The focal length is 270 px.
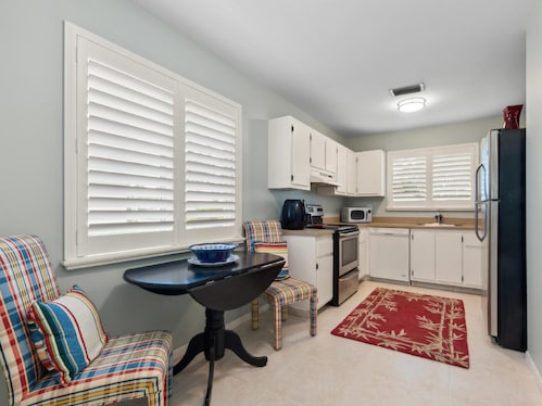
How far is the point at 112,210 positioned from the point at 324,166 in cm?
254

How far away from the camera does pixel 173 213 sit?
2137mm

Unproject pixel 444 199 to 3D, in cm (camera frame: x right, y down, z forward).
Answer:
(278, -6, 399)

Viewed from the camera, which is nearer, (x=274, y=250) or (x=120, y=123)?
(x=120, y=123)

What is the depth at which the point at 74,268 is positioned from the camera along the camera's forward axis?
1.63 m

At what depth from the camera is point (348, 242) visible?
3.27 meters

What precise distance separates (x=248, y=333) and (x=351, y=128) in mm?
3584

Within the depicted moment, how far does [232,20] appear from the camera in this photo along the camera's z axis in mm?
2088

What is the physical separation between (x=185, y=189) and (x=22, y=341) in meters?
1.30

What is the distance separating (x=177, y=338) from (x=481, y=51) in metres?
3.51

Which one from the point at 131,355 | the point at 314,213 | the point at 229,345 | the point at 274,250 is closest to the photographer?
the point at 131,355

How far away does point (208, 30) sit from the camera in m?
2.24

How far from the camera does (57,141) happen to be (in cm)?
162

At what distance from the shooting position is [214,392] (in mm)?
1689

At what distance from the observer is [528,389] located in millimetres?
1470

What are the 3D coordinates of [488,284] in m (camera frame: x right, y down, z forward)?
(1.84, 0.69, 2.05)

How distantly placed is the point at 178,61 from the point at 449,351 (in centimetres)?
314

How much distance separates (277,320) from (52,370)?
4.43 ft

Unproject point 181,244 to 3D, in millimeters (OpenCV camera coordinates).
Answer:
(-677, 333, 2193)

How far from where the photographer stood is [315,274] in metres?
2.70

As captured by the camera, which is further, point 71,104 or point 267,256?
point 267,256

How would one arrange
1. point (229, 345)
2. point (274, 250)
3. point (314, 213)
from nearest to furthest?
point (229, 345) → point (274, 250) → point (314, 213)

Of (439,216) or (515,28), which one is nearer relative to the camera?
(515,28)
